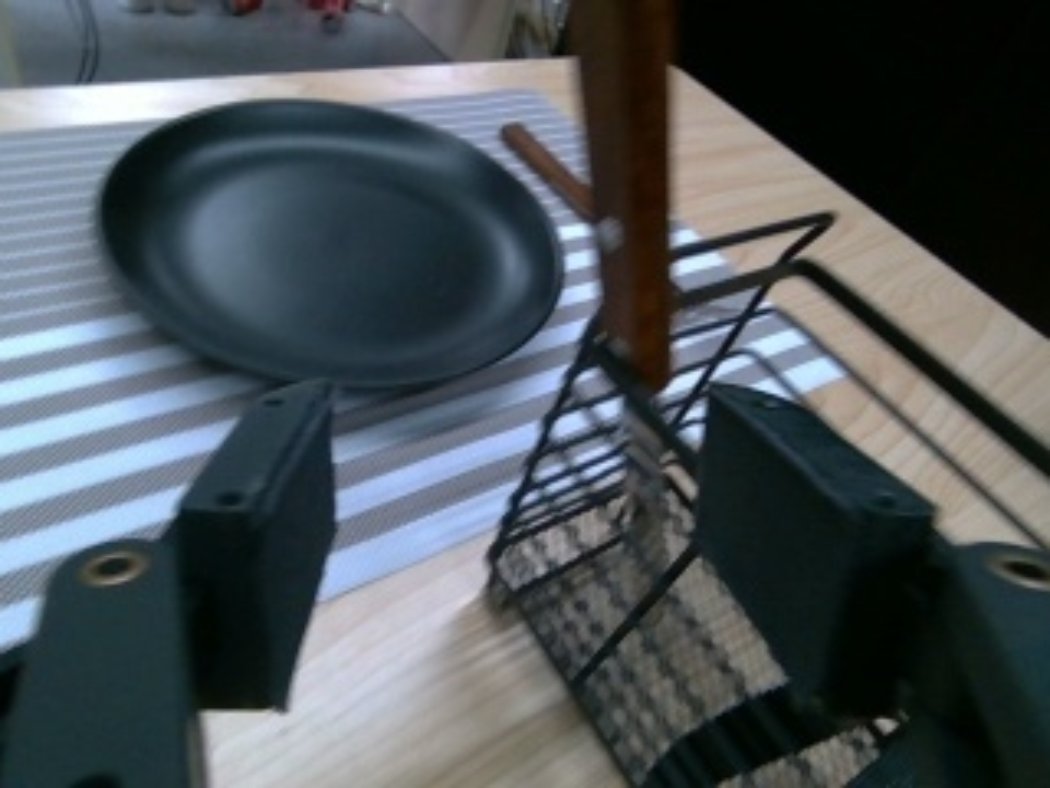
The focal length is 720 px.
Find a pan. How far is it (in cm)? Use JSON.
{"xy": [333, 231], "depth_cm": 35.2}
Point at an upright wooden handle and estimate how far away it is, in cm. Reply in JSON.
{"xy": [628, 162], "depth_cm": 14.5}
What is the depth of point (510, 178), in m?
0.378
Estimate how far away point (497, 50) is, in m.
1.913
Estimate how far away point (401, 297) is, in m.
0.330
